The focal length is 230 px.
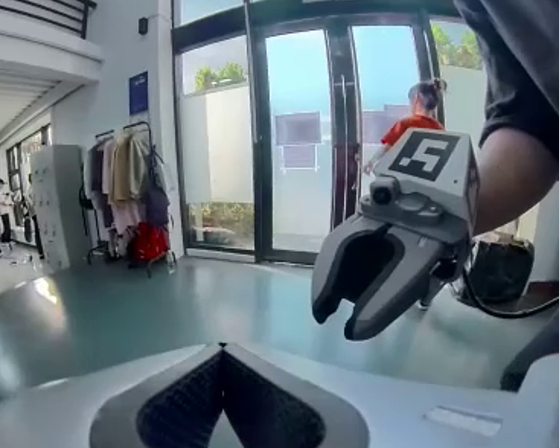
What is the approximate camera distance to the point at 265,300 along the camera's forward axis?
5.305 ft

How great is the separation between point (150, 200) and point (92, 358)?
4.445ft

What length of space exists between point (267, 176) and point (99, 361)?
6.270 feet

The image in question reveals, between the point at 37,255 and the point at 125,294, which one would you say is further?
the point at 37,255

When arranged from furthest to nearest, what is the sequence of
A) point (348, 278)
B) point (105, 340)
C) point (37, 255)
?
point (37, 255), point (105, 340), point (348, 278)

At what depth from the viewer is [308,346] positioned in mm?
1187

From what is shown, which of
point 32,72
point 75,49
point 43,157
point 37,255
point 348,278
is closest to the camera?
point 348,278

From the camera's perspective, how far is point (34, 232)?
8.723 feet

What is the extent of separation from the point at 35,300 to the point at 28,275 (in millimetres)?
1393

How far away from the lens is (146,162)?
1.78 metres

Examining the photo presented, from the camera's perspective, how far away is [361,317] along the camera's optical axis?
0.15 metres

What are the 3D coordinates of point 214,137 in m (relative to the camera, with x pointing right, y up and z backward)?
(-0.627, 0.874, -2.171)

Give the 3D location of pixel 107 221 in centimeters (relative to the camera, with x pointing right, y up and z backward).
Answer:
(-169.1, 3.8, -187.8)

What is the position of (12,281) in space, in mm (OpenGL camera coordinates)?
(-3175, -691, -1580)

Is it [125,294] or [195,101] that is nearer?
[125,294]

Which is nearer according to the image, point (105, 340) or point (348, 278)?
point (348, 278)

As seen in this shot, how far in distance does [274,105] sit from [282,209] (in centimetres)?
94.9

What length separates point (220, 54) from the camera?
1.97 metres

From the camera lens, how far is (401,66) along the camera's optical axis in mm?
1718

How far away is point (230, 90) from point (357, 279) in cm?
232.2

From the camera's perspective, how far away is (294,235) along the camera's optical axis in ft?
7.26

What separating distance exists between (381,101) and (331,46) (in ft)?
2.07

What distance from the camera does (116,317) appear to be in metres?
1.21
